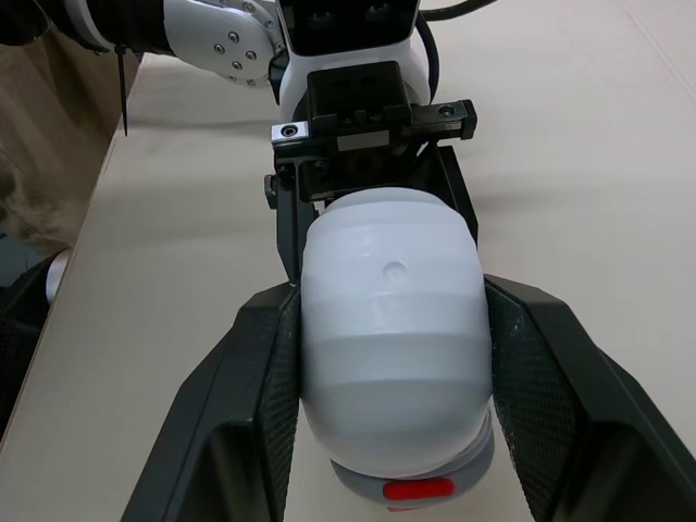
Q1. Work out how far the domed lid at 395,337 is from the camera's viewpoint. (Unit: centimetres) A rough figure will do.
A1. In camera coordinates, the domed lid at 395,337 has a depth of 8 centimeters.

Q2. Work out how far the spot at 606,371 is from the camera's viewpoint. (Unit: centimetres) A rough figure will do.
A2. In camera coordinates, the spot at 606,371 has a depth of 6 centimeters.

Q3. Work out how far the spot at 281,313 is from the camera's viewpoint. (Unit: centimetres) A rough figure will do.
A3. In camera coordinates, the spot at 281,313 has a depth of 8 centimeters.

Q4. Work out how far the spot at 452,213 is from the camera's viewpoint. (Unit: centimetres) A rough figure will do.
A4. In camera coordinates, the spot at 452,213 has a depth of 10 centimeters.

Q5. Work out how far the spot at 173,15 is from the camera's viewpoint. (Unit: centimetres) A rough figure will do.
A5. In camera coordinates, the spot at 173,15 has a depth of 21 centimeters.

